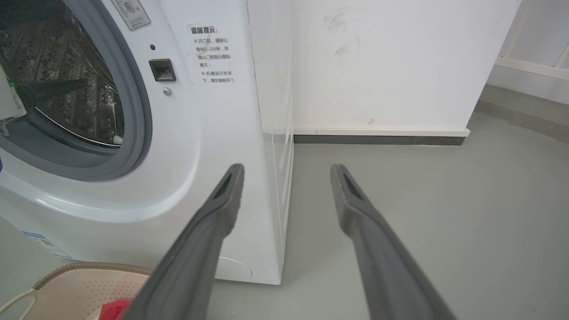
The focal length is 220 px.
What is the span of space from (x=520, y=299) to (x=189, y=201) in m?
0.71

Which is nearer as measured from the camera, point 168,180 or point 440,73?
point 168,180

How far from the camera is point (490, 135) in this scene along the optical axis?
2.999 ft

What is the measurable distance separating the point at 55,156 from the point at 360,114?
0.85m

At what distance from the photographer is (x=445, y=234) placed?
0.58 metres

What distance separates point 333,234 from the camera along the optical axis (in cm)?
60.3

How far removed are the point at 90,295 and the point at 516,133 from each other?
156.2 cm

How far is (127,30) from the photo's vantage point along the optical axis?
20.7 cm

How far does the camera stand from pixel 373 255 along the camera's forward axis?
0.07 metres

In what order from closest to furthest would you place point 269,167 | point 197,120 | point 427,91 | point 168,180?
point 197,120, point 269,167, point 168,180, point 427,91

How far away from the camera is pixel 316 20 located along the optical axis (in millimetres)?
676

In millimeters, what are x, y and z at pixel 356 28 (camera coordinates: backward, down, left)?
(-676, -400, -228)

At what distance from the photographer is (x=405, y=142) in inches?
35.01

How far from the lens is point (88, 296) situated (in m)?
0.44

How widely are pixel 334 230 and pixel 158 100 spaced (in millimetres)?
536

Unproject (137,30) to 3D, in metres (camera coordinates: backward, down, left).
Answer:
(-0.206, -0.122, 0.139)

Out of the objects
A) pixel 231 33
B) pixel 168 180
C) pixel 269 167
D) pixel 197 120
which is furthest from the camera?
pixel 168 180

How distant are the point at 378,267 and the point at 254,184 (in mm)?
234

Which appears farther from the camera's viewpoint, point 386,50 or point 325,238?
point 386,50

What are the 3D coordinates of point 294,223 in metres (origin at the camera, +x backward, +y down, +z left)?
(-0.640, 0.193, -0.035)

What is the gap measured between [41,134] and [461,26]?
1056 millimetres

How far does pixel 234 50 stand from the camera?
19.1cm

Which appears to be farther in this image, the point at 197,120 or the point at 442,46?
the point at 442,46
